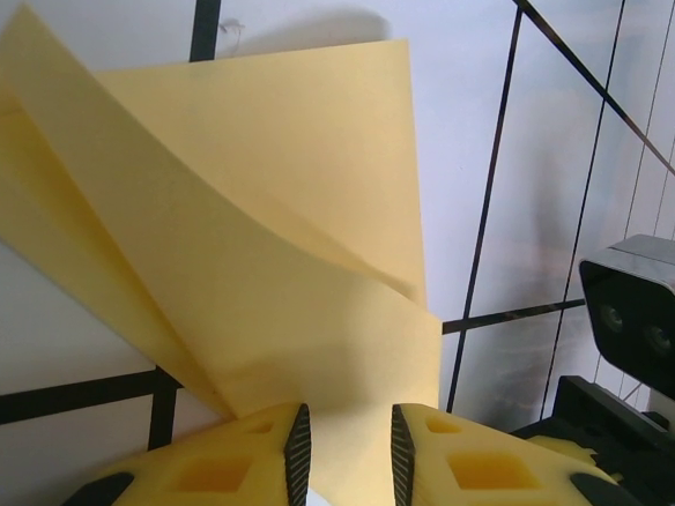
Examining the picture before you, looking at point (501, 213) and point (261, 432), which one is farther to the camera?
point (501, 213)

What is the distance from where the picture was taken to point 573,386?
179 mm

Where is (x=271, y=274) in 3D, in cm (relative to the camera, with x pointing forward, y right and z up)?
(8.1, -1.2, -0.4)

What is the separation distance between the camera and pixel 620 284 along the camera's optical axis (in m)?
0.143

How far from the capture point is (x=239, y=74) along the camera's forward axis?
7.3 centimetres

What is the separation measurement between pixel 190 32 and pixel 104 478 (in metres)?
0.064

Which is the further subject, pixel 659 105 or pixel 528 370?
pixel 659 105

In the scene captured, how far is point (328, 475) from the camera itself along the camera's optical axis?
4.10 inches

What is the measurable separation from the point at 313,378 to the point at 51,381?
4.7cm

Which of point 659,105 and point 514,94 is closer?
point 514,94

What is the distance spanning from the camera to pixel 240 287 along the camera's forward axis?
0.077m

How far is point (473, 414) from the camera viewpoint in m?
0.164

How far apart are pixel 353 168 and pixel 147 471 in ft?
0.213

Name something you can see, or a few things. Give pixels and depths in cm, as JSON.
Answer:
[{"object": "counter", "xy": [531, 150], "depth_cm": 15.9}]

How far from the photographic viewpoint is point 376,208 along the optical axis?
103mm

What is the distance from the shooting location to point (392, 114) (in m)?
0.102

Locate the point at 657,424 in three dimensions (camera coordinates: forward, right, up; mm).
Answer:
(158, 113, -61)

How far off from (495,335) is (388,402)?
6.8cm
